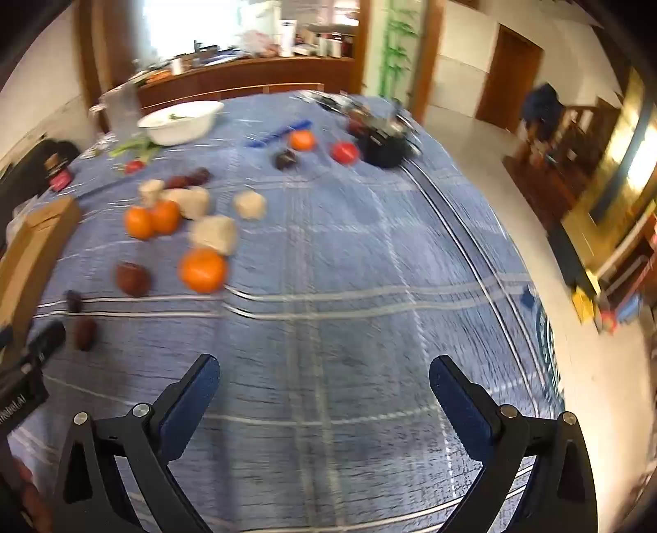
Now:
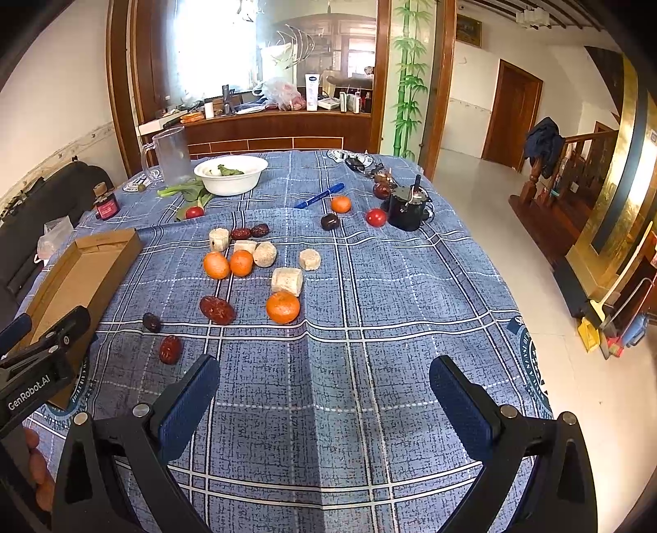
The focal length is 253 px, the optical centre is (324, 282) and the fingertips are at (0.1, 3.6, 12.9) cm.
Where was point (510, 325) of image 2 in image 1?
[524, 299]
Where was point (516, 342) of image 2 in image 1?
[532, 323]
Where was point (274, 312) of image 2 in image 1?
[189, 277]
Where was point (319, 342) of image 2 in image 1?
[248, 319]
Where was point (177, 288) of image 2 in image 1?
[103, 255]
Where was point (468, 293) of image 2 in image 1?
[468, 251]
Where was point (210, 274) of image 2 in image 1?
[133, 233]
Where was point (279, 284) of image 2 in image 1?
[203, 239]
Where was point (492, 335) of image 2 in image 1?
[501, 312]
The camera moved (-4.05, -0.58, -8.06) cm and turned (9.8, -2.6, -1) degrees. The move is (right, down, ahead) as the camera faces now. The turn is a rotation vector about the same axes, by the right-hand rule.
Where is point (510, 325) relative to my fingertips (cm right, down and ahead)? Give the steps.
Match in image 1: (524, 299)
Lens distortion: too large to triangulate
Depth by eye ~ 23.5 cm
Right of the camera ~ 21.9 cm
Down from the camera ~ 5.1 cm
Offset = (right, down, depth) - fingertips = (21.9, 5.1, 23.5) - (0.1, 3.6, 12.9) = (21.8, 1.5, 10.6) cm
Between the fingers? no
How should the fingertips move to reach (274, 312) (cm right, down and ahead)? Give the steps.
Match in image 1: (189, 277)
Lens distortion: too large to triangulate
Depth by eye ~ 24.9 cm
Right of the camera = (x - centre x) * depth / focal length = (274 - 324) * 24.9 / 253 = -4.9 cm
Down from the camera = (y - centre y) * depth / focal length = (312 - 282) * 24.9 / 253 = 3.0 cm
Offset = (right, down, depth) - fingertips = (-4.9, 3.0, 24.9) - (0.1, 3.6, 12.9) = (-5.0, -0.6, 12.0) cm
Between the fingers? no
